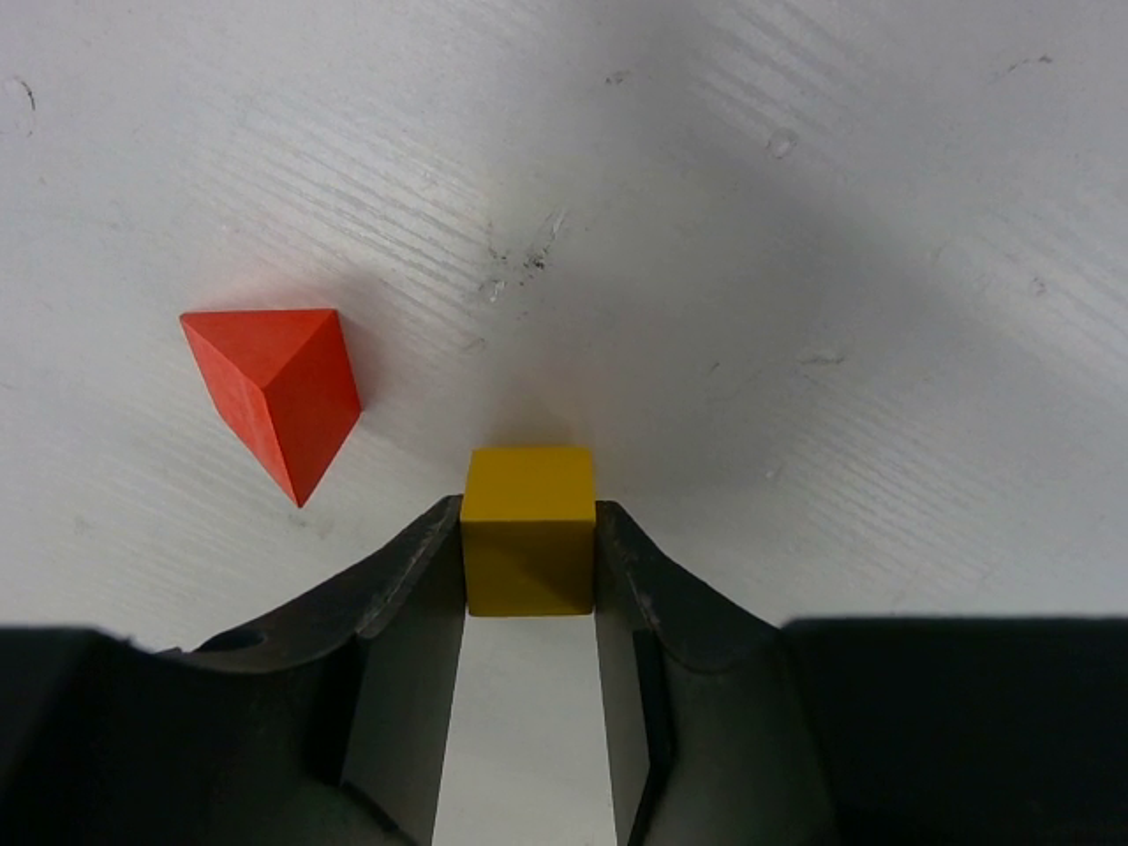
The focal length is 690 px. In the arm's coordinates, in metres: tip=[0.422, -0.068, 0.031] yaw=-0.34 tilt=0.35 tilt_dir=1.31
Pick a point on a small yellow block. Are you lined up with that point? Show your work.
Small yellow block: at (531, 494)
Where the gripper would land: (531, 512)
Gap right in the picture ≈ 0.001 m
Gap up in the picture ≈ 0.012 m
Picture right, in the arm's axes = (cos(yaw), sin(yaw)) = (cos(-0.34), sin(-0.34)) = (0.943, -0.333)
Picture up, in the arm's axes = (-sin(yaw), cos(yaw)) = (0.333, 0.943)
Move = gap right · picture right + gap up · picture up = 0.001 · (0.943, -0.333) + 0.012 · (0.333, 0.943) = (0.005, 0.011) m
Goal = tip + move = (0.422, -0.068) + (0.005, 0.011) = (0.427, -0.057) m
Length of the move = √(0.005² + 0.011²) = 0.012 m
Lined up (within 0.02 m)? 0.012 < 0.02, so yes
